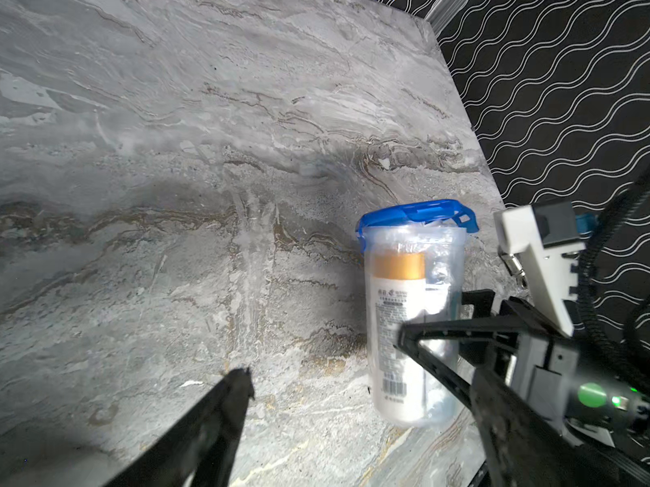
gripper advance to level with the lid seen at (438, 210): 133 mm
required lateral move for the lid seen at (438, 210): Right
